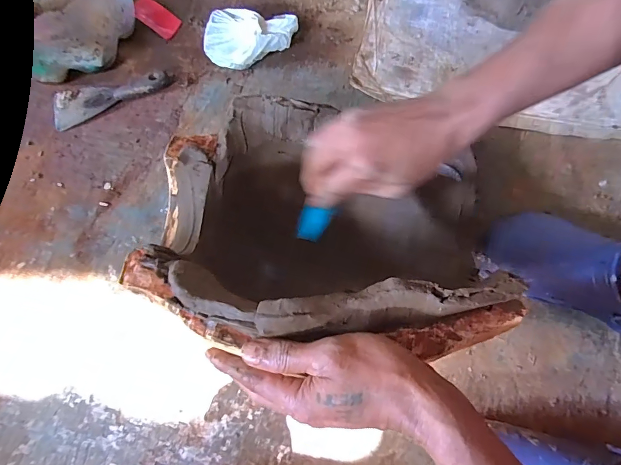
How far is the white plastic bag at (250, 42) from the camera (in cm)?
60.1
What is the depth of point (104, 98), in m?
0.588
